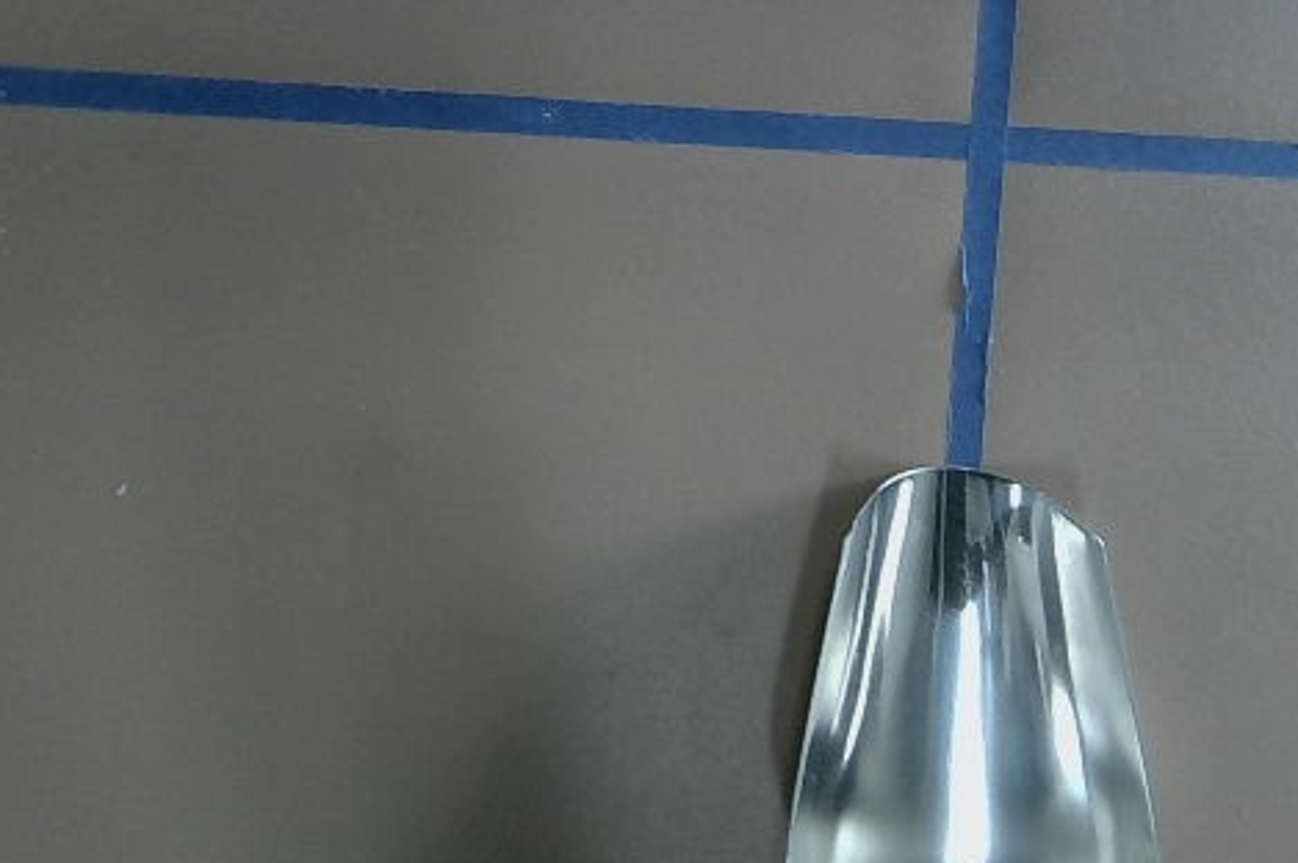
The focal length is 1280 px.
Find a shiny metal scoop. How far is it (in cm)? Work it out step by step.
Position in the image: (972, 781)
Opposite edges: (812, 703), (1130, 703)
Apparent size = 1130 - 812 = 318 px
True size: about 8.6 cm
Depth = focal length * true size / apparent size = 1280 * 8.6 / 318 = 34.6 cm
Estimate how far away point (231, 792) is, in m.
0.35
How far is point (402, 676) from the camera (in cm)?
34.7
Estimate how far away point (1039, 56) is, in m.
0.35
